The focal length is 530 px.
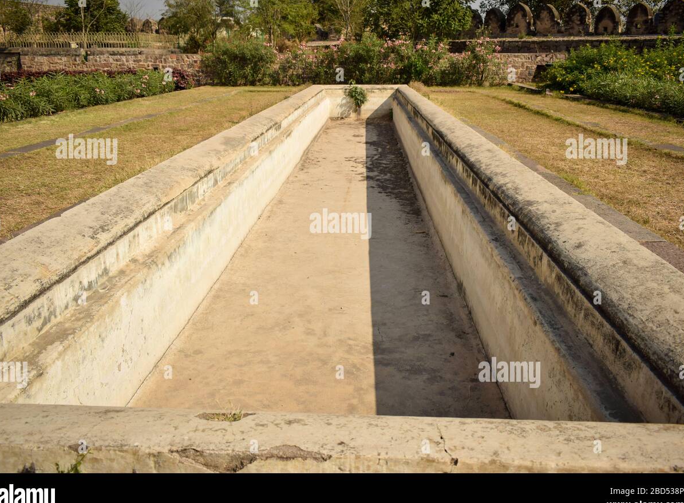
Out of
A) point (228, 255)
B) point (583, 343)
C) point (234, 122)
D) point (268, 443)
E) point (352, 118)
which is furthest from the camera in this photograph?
point (352, 118)

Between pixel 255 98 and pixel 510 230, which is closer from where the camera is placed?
pixel 510 230

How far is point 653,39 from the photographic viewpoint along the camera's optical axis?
18377 mm

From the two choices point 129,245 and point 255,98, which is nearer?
point 129,245

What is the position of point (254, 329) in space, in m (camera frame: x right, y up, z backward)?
(-0.59, -0.53, -3.58)

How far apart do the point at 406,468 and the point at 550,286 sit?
1391 mm

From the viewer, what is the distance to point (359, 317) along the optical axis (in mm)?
3821

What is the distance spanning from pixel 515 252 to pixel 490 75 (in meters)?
17.7

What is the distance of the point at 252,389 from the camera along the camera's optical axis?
2.90 metres

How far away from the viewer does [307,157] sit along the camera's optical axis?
30.7ft

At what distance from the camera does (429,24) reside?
92.1 ft

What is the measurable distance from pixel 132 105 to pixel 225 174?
938 centimetres

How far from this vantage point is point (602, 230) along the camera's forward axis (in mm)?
2558

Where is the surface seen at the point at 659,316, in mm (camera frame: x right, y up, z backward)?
(1028, -212, -1722)

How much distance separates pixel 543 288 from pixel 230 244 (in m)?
2.97

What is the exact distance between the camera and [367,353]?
334 centimetres

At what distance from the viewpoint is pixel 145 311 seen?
285cm

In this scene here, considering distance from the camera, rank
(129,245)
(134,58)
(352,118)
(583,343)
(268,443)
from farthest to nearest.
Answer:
(134,58)
(352,118)
(129,245)
(583,343)
(268,443)

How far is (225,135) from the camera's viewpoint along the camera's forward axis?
5.70 meters

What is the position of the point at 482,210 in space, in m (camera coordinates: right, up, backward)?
(1.01, 0.29, -3.79)

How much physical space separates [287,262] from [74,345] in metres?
2.75

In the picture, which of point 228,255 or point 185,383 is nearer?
point 185,383

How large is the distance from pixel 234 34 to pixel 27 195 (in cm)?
2292
